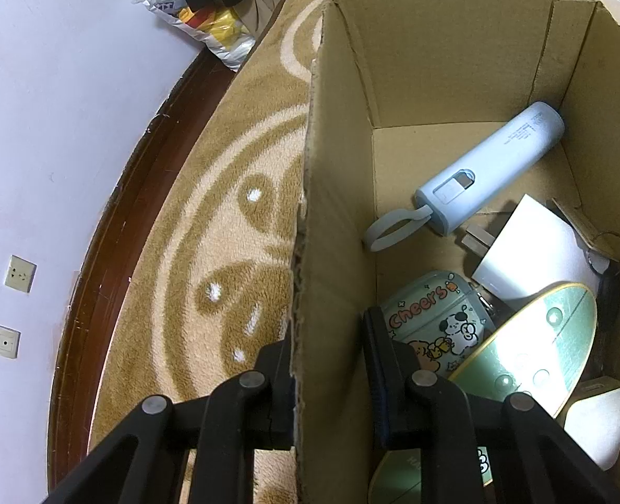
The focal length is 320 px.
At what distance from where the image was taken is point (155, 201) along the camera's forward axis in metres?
0.981

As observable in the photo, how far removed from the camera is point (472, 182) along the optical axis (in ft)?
0.479

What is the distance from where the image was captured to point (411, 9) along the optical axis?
11.3cm

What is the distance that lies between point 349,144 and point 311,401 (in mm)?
96

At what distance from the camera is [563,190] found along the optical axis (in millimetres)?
153

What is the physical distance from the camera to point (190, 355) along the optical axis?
0.213 m

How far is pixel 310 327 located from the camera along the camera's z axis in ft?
0.244

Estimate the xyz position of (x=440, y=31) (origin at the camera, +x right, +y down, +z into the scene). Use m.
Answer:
(0.062, -0.108, 0.122)

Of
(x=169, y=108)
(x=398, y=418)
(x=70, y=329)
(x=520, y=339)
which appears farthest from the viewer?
(x=169, y=108)

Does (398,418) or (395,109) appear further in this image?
(395,109)

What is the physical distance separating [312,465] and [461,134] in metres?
0.199

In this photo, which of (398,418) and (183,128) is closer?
(398,418)

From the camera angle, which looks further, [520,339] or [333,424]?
[520,339]

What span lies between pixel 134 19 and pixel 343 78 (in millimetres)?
1028

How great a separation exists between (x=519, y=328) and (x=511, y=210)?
0.084 metres

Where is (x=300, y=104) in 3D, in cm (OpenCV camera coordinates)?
(-0.9, -12.6, 25.7)

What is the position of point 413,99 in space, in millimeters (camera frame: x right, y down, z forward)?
(62, -92, 172)

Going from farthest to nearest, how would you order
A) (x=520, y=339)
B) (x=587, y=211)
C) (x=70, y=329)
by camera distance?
(x=70, y=329) → (x=587, y=211) → (x=520, y=339)

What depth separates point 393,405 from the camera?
0.235ft

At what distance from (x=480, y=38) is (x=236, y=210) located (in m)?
0.201

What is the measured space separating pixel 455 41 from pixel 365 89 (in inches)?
2.40

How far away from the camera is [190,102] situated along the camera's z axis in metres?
1.022

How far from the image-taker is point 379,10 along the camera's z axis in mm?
116
